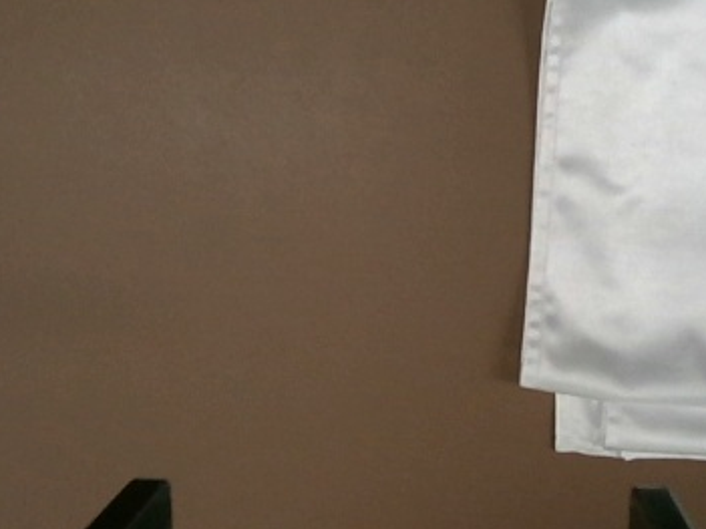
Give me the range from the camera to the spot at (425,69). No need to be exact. 52 cm
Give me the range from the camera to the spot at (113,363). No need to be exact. 58 cm
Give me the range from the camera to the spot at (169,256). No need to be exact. 56 cm
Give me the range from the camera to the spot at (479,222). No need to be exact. 52 cm
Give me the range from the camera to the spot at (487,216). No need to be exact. 52 cm
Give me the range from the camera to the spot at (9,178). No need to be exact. 58 cm
